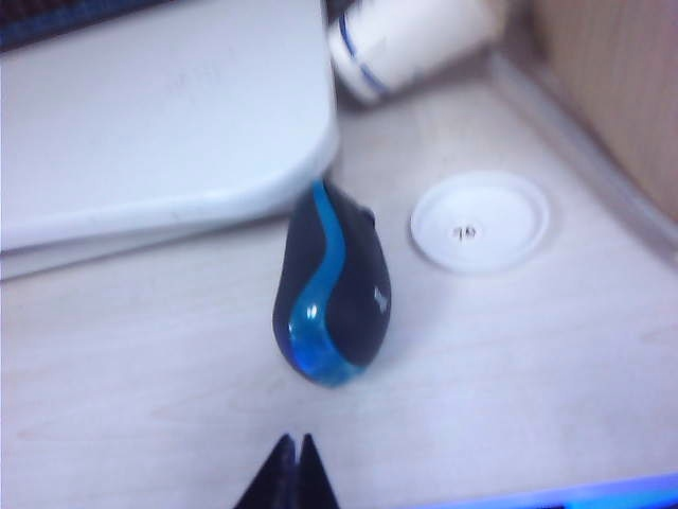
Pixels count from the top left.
**the blue-black mouse, width
Measure in meters.**
0.047

**How far back from the lens is the blue-black mouse? Measure in meters.**
0.183

**Need to know how long the blue-black mouse is before moving on. Measure in meters.**
0.082

**Depth to the white paper cup, please. Measure in meters.**
0.290

